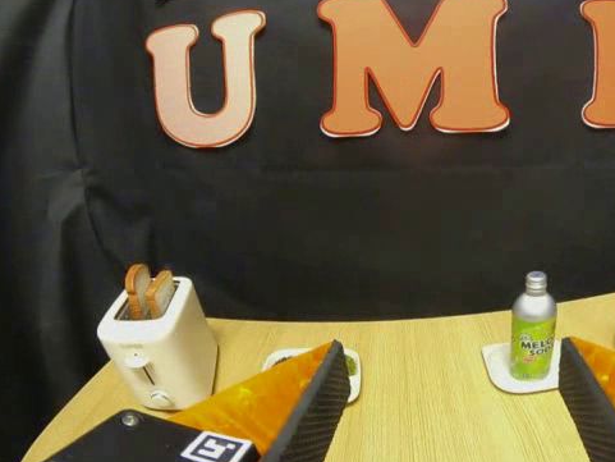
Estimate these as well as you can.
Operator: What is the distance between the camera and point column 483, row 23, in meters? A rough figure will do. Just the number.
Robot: 0.63
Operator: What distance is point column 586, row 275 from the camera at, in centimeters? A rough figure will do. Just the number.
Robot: 75
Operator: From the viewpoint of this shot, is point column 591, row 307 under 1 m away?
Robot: Yes.
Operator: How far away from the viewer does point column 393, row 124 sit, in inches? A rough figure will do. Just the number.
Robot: 29
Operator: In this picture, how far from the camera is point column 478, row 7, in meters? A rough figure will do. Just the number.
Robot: 0.62
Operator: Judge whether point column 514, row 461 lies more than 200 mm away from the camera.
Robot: Yes.
